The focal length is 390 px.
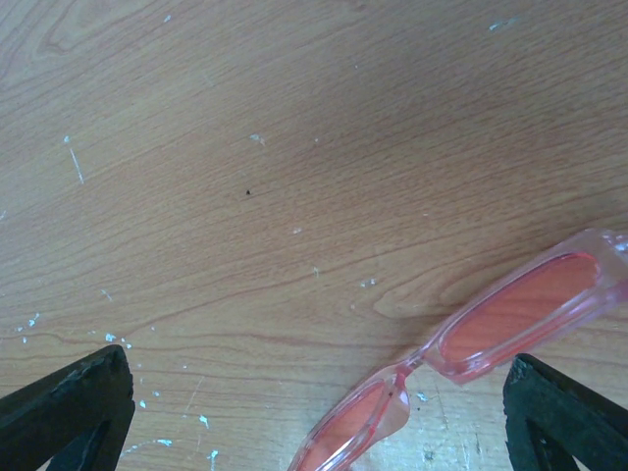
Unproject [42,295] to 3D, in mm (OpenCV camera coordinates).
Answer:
(-182, 42, 255)

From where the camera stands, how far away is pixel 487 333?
0.444ft

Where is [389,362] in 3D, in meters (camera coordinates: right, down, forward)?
(0.030, 0.051, 0.152)

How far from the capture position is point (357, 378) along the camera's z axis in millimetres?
158

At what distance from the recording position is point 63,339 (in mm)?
247

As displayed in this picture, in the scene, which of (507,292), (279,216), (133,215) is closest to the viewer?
(507,292)

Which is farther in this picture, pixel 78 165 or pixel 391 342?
pixel 78 165

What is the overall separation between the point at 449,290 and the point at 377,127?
6.8 centimetres

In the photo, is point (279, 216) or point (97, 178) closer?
point (279, 216)

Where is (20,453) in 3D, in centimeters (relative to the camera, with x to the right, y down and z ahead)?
(-4.7, 3.5, 6.1)

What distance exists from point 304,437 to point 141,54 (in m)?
0.21

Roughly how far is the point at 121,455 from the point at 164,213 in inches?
5.95

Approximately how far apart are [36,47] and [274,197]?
203 mm

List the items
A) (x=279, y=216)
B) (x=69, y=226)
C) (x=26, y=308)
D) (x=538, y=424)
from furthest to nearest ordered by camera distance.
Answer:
(x=26, y=308)
(x=69, y=226)
(x=279, y=216)
(x=538, y=424)

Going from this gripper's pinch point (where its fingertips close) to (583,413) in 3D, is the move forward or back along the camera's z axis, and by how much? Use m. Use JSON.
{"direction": "back", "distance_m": 0.029}

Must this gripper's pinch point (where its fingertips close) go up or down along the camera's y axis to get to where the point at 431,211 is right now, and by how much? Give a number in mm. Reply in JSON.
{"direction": "up", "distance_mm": 41}

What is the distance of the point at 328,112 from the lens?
0.16 metres

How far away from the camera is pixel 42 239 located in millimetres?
251

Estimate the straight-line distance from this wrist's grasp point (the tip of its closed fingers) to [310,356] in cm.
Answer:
7.5

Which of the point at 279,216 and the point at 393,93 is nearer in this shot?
the point at 393,93

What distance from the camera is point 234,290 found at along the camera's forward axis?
7.24 inches

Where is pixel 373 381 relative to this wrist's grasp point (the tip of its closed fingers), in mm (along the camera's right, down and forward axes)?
(23, 27, 60)

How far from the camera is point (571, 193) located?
0.12 meters

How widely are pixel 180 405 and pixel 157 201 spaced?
11.0cm

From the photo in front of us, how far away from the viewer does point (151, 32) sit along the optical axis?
19.9 centimetres

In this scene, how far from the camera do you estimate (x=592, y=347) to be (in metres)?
0.12

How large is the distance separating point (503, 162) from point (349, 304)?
0.08 meters
